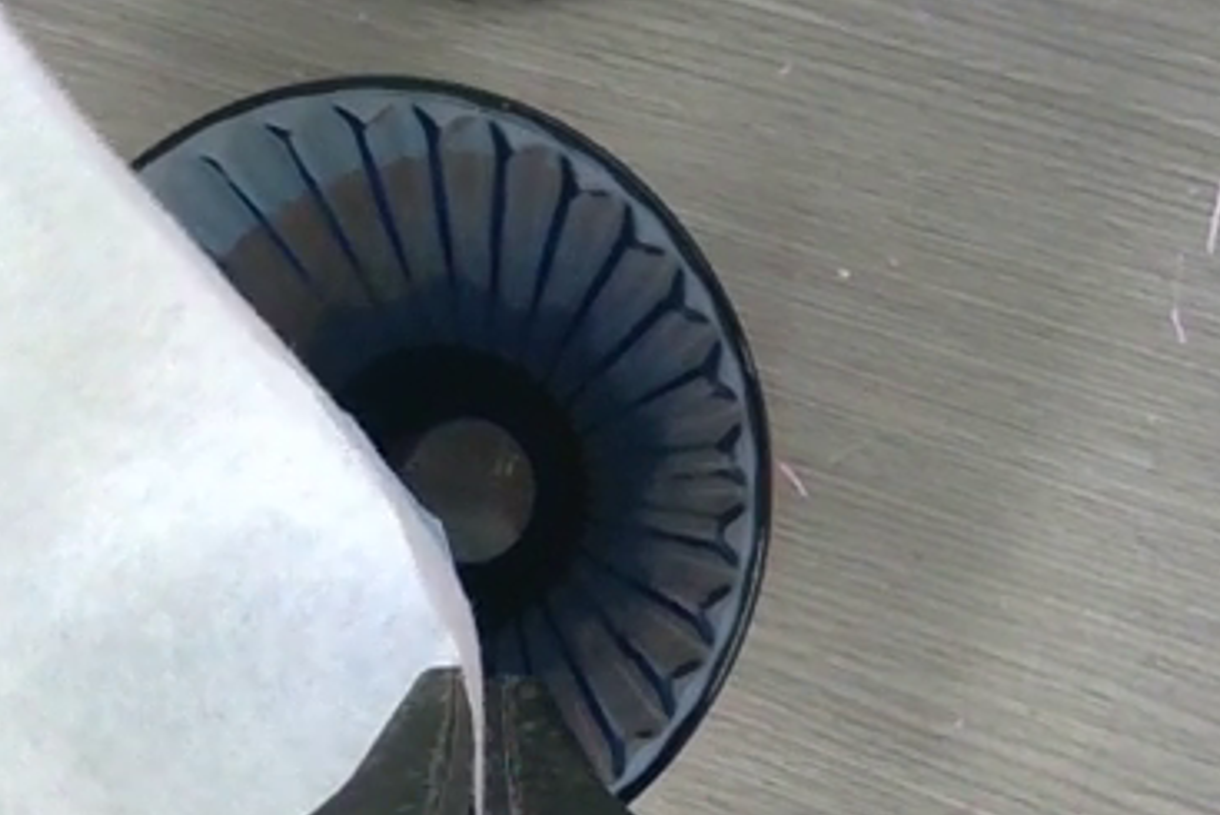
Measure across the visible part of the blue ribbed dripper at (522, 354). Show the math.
True size ≈ 8.0 cm
Edge pixels: (325, 80), (736, 653)
Apparent size = √((736 - 325)² + (653 - 80)²) = 705 px
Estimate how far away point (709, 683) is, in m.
0.164
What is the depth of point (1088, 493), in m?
0.339
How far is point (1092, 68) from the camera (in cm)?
33.6
